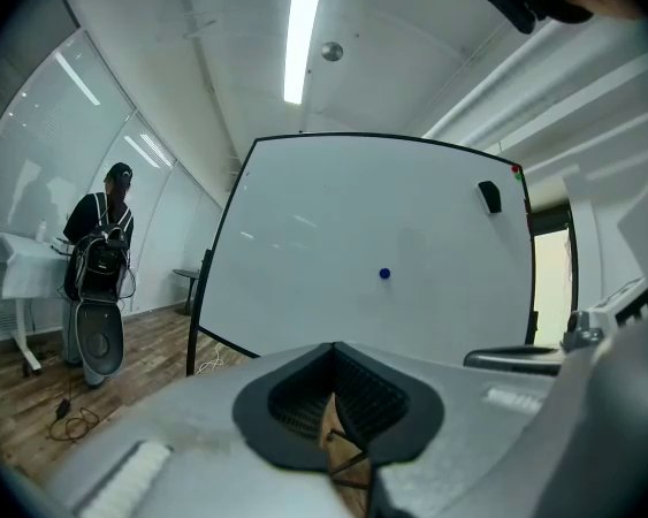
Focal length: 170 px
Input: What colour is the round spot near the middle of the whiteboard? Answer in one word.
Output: Blue
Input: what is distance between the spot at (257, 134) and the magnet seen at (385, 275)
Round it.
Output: 11 ft
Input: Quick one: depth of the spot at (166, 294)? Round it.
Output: 8 ft
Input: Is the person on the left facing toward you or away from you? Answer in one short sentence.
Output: The person is facing away from you.
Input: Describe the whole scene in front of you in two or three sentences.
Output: A large whiteboard with a dark frame fills the middle of a bright room with white walls and a wood-look floor. On the left, a person in a dark cap and top wears a strapped-on pack and stands beside a table with a white top. Grey and black equipment fills the bottom of the view, and a long bright light hangs overhead.
